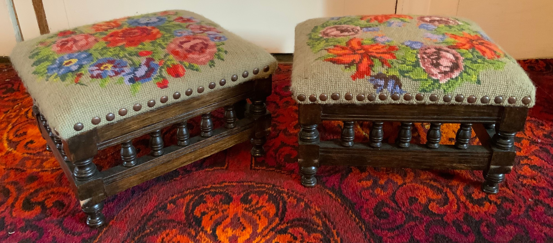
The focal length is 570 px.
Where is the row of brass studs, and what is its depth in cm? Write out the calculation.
Location: (416, 98)
Edges: (298, 96), (531, 99)
Size in the image = √((531 - 298)² + (99 - 96)²) = 233 px
True size ≈ 29.8 cm
Distance from the camera = focal length × true size / size in the image = 570 × 29.8 / 233 = 72.9 cm
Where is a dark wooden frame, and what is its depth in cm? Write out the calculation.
Location: (159, 155)
Edges: (64, 172), (265, 108)
Size in the image = √((265 - 64)² + (172 - 108)²) = 211 px
True size ≈ 29.8 cm
Distance from the camera = focal length × true size / size in the image = 570 × 29.8 / 211 = 80.5 cm
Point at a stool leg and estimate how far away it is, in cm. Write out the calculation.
Location: (260, 115)
Edges: (258, 156), (262, 78)
Size in the image = √((262 - 258)² + (156 - 78)²) = 78 px
True size ≈ 12.1 cm
Distance from the camera = focal length × true size / size in the image = 570 × 12.1 / 78 = 88.4 cm
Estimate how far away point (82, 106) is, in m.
0.701
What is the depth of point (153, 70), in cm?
75.7
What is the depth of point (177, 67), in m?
0.769
